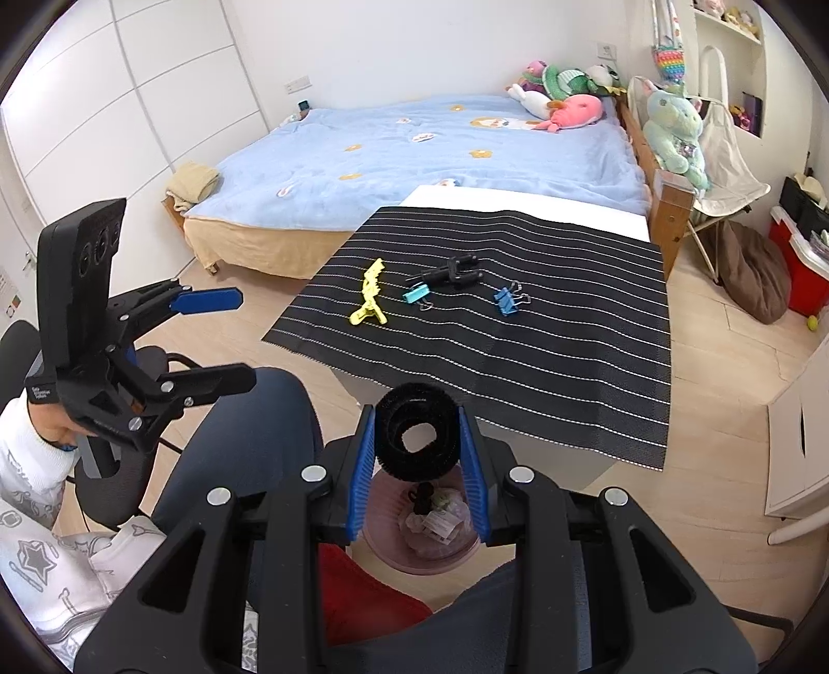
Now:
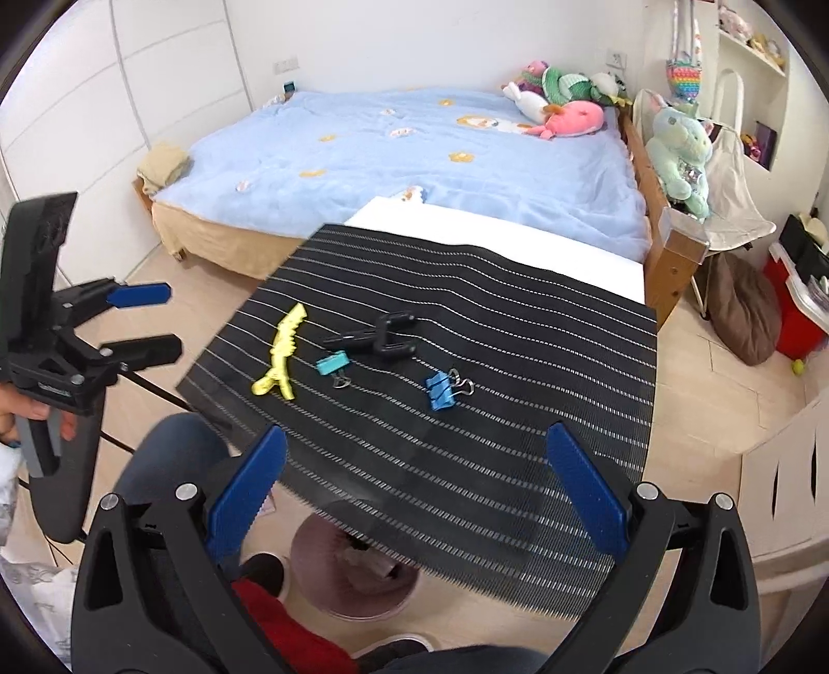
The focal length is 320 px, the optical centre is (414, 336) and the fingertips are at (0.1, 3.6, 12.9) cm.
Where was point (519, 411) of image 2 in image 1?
[569, 312]
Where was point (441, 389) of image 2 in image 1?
[506, 299]
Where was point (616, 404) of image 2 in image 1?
[641, 306]
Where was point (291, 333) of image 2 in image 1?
[375, 279]
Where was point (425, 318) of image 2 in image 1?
[484, 258]
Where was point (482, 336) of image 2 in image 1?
[529, 268]
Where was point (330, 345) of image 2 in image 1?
[412, 282]
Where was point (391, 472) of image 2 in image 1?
[477, 360]
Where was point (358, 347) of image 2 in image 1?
[435, 281]
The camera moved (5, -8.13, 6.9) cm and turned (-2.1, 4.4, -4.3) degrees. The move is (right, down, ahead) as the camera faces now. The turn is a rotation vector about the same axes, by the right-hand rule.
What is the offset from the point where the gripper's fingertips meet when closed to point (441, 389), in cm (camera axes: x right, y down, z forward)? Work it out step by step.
In image 1: (506, 299)
Lens distortion: small
Corrected for the turn = (506, 299) rotated by (2.1, -4.4, 4.3) degrees = (483, 294)
Parallax in y = 294 - 389 = -95 px
Pixels from centre = 294 - 336 = -42 px
Depth = (focal length * move down - pixels from centre * move ahead) / parallax = (320 * (-8.13) - (-42) * 6.9) / (-95) = (-2601.6 - (-289.8)) / (-95) = -2311.8 / (-95) = 24.3 cm
Right of the camera = (x - centre x) * depth / focal length = (441 - 414) * 24.3 / 320 = 2.1 cm
Down from the camera = (y - centre y) * depth / focal length = (389 - 336) * 24.3 / 320 = 4.0 cm
From the fingertips = (right, down, depth) - fingertips = (2.1, 4.0, 24.3) - (0.1, 3.6, 12.9) = (2.0, 0.4, 11.4) cm
Between the fingers? no
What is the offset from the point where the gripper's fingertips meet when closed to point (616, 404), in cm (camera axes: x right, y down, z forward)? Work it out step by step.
In image 1: (641, 306)
Lens distortion: too large to triangulate
Depth: about 21.9 cm
Right of the camera: about 16.5 cm
Down from the camera: about 5.5 cm
From the fingertips = (right, down, depth) - fingertips = (16.5, 5.5, 21.9) - (0.1, 3.6, 12.9) = (16.4, 1.9, 9.0) cm
Between the fingers? no
